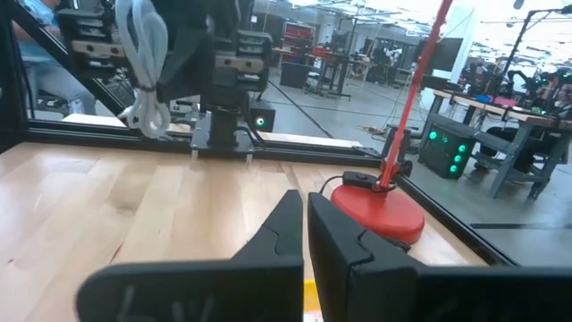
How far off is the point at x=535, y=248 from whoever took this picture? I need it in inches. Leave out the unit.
88.0
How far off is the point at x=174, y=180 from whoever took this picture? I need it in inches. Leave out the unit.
19.2
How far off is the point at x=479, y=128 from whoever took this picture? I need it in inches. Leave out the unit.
141.9
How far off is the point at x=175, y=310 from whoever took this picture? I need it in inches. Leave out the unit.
1.4
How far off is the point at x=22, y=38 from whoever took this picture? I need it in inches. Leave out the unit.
18.9
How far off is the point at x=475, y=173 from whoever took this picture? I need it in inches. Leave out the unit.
141.3
